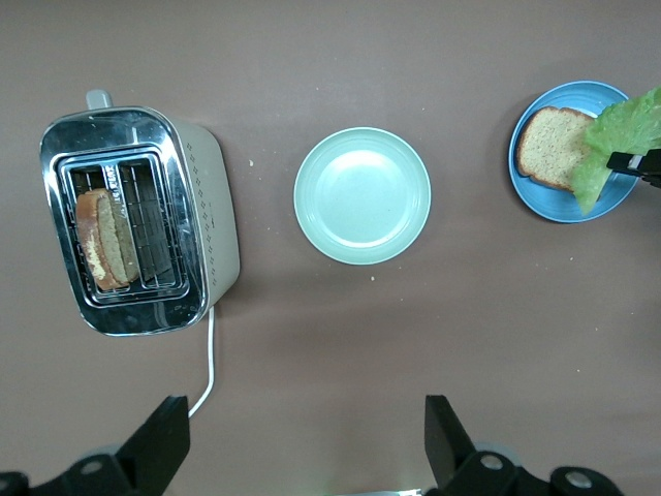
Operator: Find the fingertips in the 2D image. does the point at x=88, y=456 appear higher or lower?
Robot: lower
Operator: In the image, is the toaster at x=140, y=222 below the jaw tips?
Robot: no
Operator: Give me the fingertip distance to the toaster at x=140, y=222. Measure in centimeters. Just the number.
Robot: 37.7
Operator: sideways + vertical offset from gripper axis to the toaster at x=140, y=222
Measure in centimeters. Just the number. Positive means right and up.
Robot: (-21.3, 7.0)
